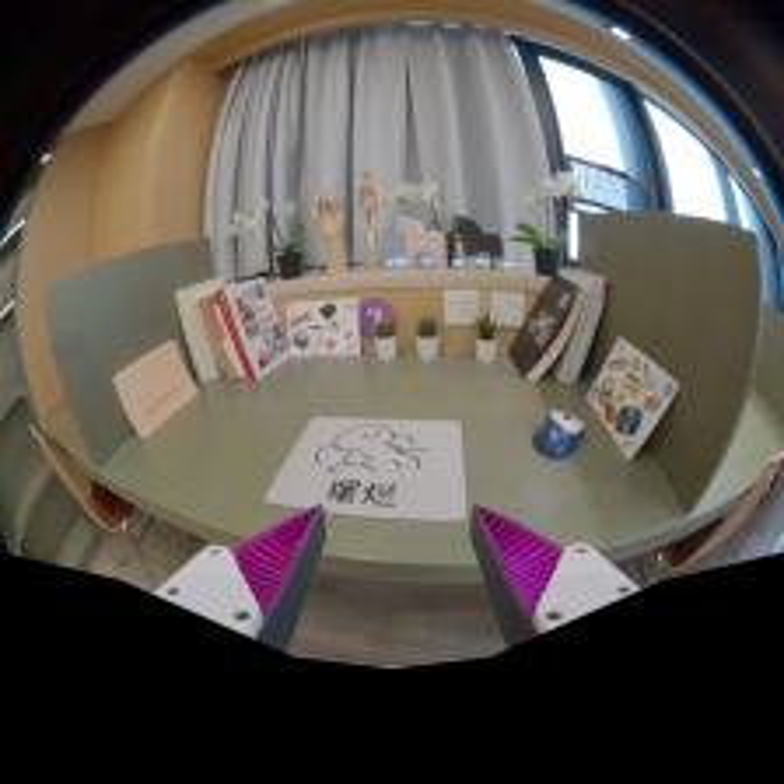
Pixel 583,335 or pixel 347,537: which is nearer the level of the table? It's pixel 347,537.
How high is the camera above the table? It's 29.1 cm up.
